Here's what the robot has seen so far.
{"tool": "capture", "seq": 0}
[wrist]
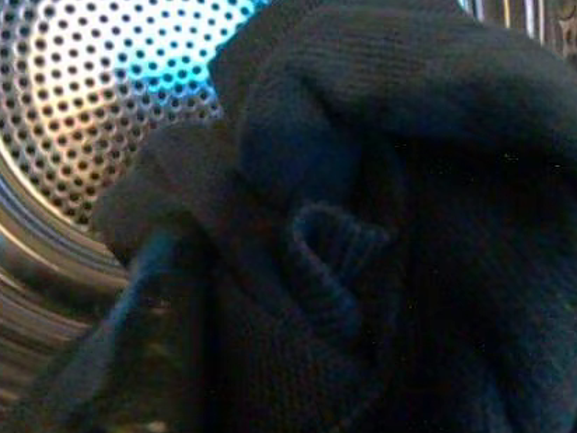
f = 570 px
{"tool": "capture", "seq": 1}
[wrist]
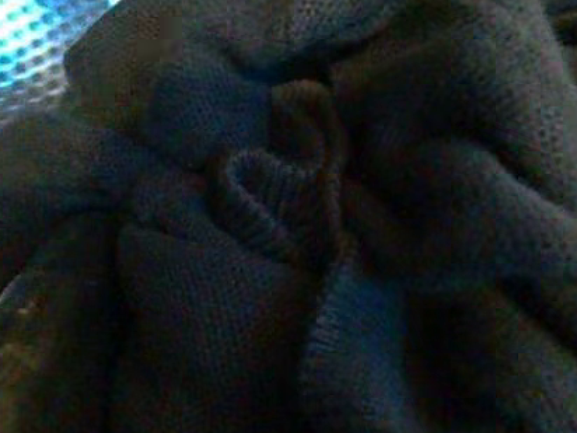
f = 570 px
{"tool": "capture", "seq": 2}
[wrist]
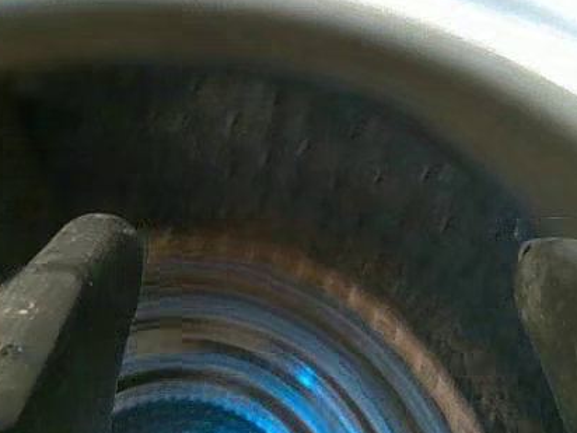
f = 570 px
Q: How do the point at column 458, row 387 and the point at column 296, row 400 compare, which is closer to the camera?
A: point at column 458, row 387
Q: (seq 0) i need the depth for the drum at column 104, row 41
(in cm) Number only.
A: 45.9
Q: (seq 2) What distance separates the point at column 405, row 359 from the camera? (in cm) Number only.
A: 53.4
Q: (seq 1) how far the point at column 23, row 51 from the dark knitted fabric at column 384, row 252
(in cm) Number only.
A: 43.4
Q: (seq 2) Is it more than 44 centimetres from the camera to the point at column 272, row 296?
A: Yes
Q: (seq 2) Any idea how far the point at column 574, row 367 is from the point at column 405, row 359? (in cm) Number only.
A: 47.0
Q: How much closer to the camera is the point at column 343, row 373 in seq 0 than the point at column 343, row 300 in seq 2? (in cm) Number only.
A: 48.4
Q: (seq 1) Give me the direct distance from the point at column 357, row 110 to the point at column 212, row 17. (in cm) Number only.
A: 2.3
